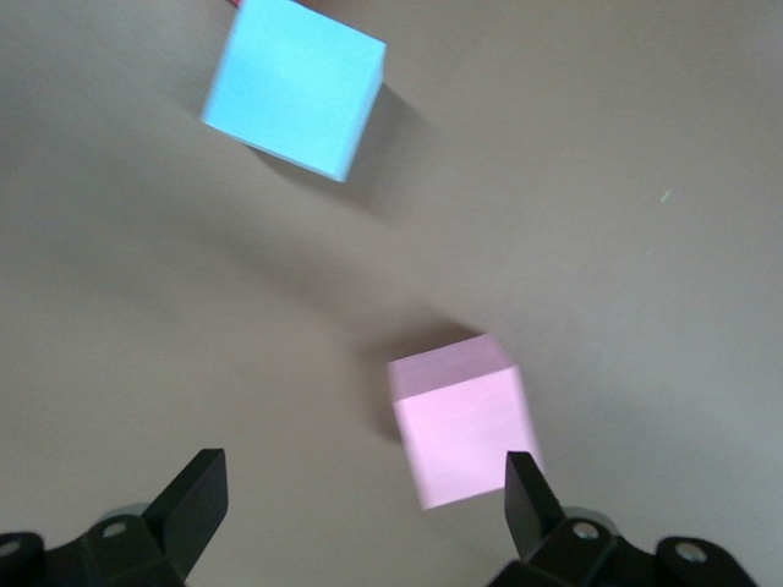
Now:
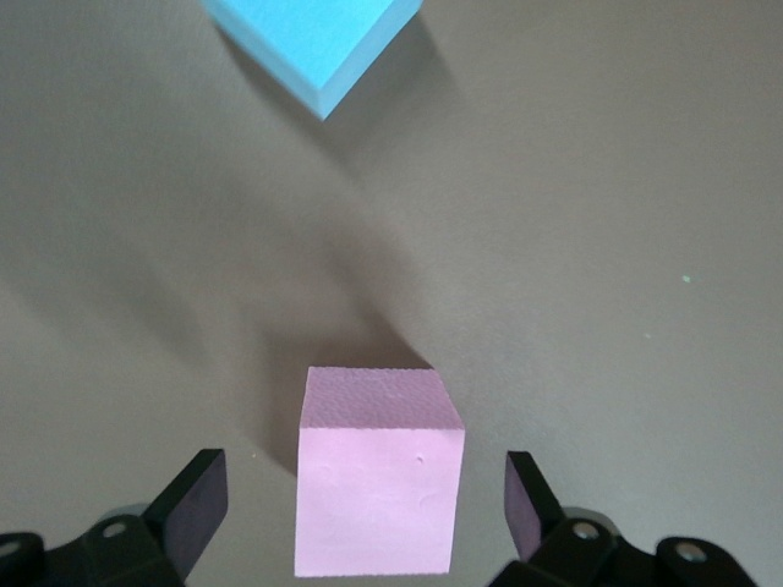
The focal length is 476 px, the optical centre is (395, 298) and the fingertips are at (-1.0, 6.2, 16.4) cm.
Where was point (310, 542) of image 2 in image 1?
[428, 481]
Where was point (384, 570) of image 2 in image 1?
[489, 487]
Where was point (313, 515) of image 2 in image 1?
[424, 461]
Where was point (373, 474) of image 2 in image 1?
[457, 419]
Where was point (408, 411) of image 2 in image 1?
[469, 368]
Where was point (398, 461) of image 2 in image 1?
[472, 405]
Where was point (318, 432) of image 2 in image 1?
[407, 401]
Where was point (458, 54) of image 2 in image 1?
[421, 99]
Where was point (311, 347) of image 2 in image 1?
[386, 348]
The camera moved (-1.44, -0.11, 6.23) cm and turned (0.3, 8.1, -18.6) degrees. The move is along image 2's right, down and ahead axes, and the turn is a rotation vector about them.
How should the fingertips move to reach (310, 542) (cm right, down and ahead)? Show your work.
Match in image 1: (428, 481)
Lens distortion: small
Corrected for the turn = (428, 481) rotated by (-0.3, -8.1, 18.6) degrees = (301, 476)
Parallax in y = 476 - 542 = -66 px
Pixels from centre = 476 - 298 = 178 px
Depth = (focal length * move down - pixels from centre * move ahead) / parallax = (476 * (-0.11) - 178 * 6.23) / (-66) = (-52.36 - 1108.94) / (-66) = -1161.3 / (-66) = 17.6 cm
Right of the camera = (x - centre x) * depth / focal length = (310 - 395) * 17.6 / 476 = -3.1 cm
Down from the camera = (y - centre y) * depth / focal length = (542 - 298) * 17.6 / 476 = 9.0 cm
Offset = (right, down, depth) - fingertips = (-3.1, 9.0, 17.6) - (-1.0, 6.2, 16.4) = (-2.1, 2.8, 1.2) cm
Is that point where the fingertips would close? no
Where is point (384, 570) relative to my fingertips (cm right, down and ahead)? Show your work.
Match in image 1: (489, 487)
Lens distortion: small
Corrected for the turn = (489, 487) rotated by (-0.3, -8.1, 18.6) degrees = (357, 497)
Parallax in y = 497 - 570 = -73 px
Pixels from centre = 497 - 298 = 199 px
Depth = (focal length * move down - pixels from centre * move ahead) / parallax = (476 * (-0.11) - 199 * 6.23) / (-73) = (-52.36 - 1239.77) / (-73) = -1292.13 / (-73) = 17.7 cm
Right of the camera = (x - centre x) * depth / focal length = (384 - 395) * 17.7 / 476 = -0.4 cm
Down from the camera = (y - centre y) * depth / focal length = (570 - 298) * 17.7 / 476 = 10.1 cm
Offset = (right, down, depth) - fingertips = (-0.4, 10.1, 17.7) - (-1.0, 6.2, 16.4) = (0.6, 3.9, 1.3) cm
Is that point where the fingertips would close? no
